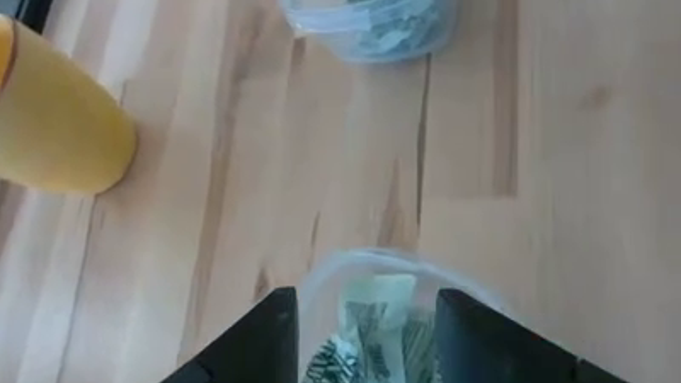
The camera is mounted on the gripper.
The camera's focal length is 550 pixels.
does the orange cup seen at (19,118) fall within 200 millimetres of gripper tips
no
